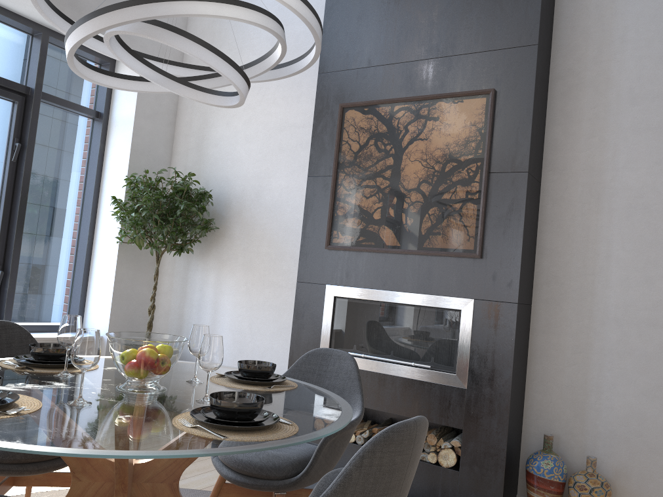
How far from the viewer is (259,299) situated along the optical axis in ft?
15.0

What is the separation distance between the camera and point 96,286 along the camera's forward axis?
4928 mm

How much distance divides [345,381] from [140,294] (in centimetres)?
293

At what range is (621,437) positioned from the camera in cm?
314

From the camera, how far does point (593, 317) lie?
3278mm

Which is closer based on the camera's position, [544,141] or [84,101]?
[544,141]

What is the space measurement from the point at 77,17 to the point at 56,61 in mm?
541

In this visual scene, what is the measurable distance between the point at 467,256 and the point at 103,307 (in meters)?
3.10

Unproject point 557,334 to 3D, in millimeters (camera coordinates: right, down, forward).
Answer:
(1311, 496, 3370)

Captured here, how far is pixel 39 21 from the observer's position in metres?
4.48

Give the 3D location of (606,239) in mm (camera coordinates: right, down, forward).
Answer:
(1554, -50, 3288)

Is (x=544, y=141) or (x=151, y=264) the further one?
(x=151, y=264)

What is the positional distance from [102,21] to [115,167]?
11.2ft

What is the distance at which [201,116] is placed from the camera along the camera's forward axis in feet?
16.8

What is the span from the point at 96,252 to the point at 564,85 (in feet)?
12.7

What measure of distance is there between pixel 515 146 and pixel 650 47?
935 millimetres

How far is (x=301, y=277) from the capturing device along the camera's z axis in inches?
157

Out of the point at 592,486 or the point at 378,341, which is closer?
the point at 592,486

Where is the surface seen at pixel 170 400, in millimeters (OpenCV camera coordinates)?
(-522, 495, 1888)

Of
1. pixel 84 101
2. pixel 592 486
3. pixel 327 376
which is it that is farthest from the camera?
pixel 84 101

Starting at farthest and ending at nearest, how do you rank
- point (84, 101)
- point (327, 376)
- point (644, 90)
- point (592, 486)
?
point (84, 101), point (644, 90), point (592, 486), point (327, 376)

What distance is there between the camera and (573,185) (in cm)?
341

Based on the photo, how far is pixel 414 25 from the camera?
372cm
